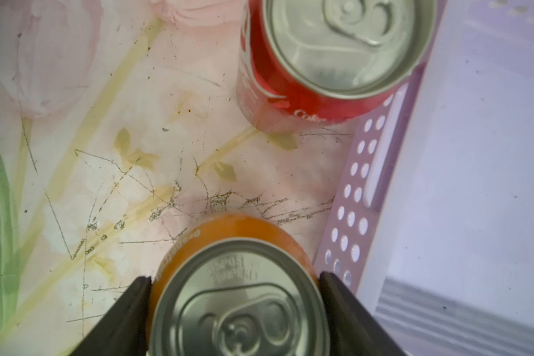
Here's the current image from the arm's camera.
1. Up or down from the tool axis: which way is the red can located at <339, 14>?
Up.
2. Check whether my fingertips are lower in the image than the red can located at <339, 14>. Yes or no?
Yes.
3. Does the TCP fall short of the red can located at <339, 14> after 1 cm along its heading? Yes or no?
Yes.
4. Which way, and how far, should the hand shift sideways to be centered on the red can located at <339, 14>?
3.3 cm to the right.
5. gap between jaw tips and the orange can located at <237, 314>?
~1.6 cm.
